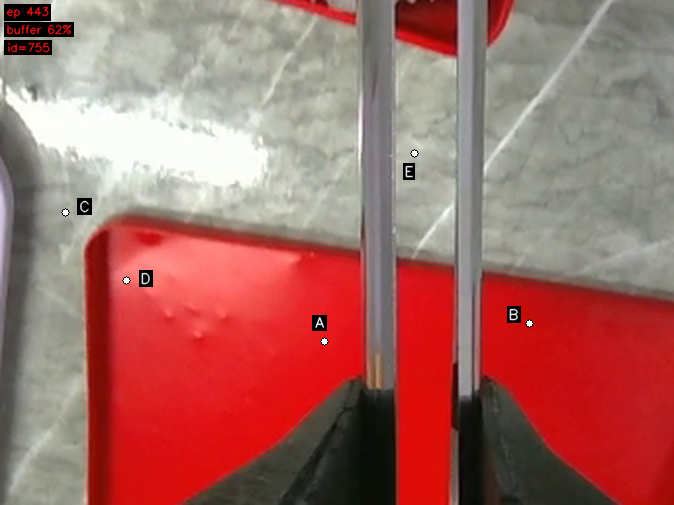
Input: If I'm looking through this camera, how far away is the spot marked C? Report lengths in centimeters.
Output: around 29.1 cm
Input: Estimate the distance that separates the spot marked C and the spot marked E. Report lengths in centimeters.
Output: around 12.6 cm
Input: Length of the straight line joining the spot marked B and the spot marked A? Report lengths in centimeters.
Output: around 8.0 cm
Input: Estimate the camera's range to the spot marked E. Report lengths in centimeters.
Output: around 26.9 cm
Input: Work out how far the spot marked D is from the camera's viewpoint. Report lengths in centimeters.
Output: around 29.8 cm
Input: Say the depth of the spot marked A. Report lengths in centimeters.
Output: around 30.0 cm
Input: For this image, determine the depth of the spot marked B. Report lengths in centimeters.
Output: around 28.9 cm
